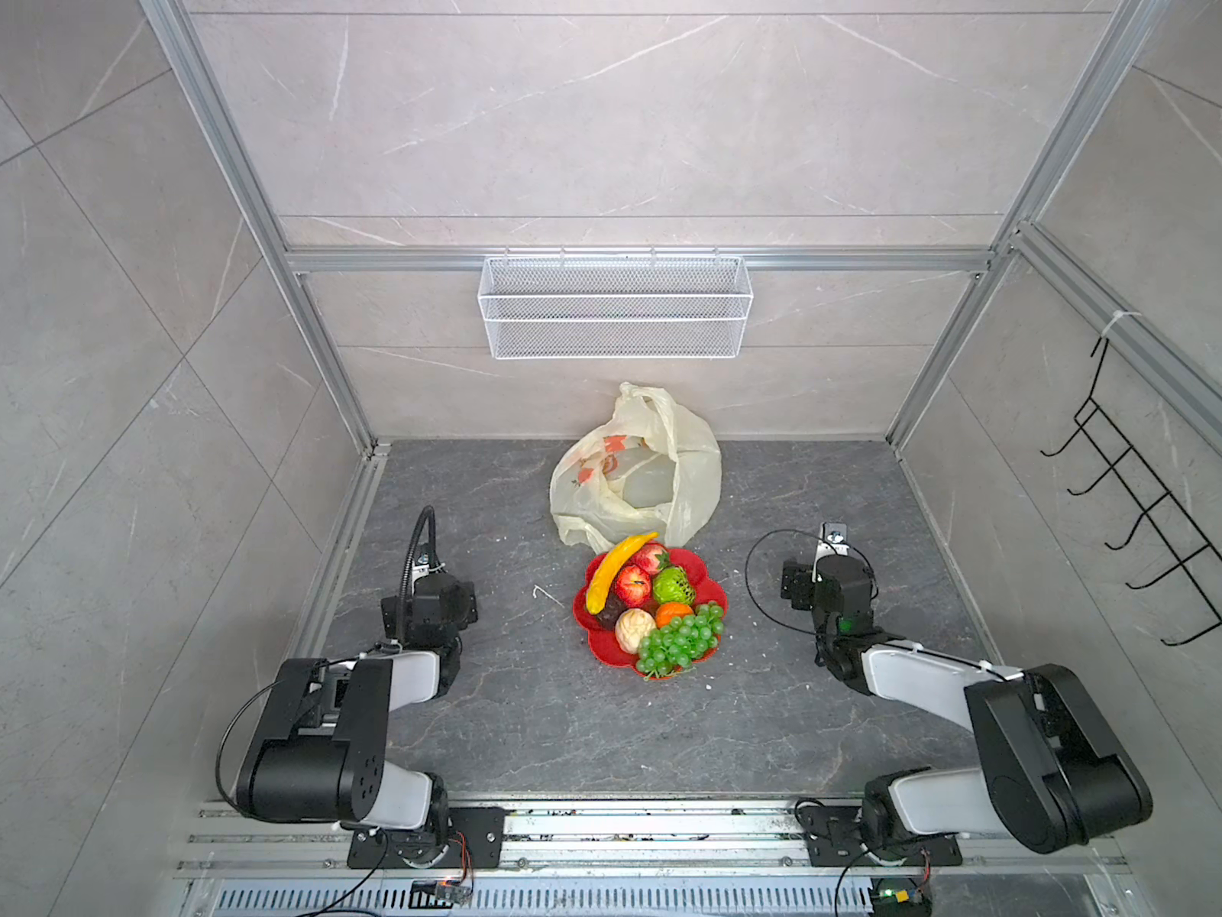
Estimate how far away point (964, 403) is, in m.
1.056
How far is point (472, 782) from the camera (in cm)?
79.9
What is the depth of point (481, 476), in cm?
116.6
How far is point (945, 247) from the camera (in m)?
0.929
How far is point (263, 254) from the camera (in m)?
0.900
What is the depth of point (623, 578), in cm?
94.1
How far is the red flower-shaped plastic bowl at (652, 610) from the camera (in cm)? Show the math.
Endpoints: (582, 584), (723, 635)
Real size ≈ 23.7 cm
Size in the image = √((723 - 582)² + (635 - 584)²) = 150 px
Focal length ≈ 560 px
Distance from the camera = focal length · real size / size in the image = 560 · 23.7 / 150 = 88.5 cm
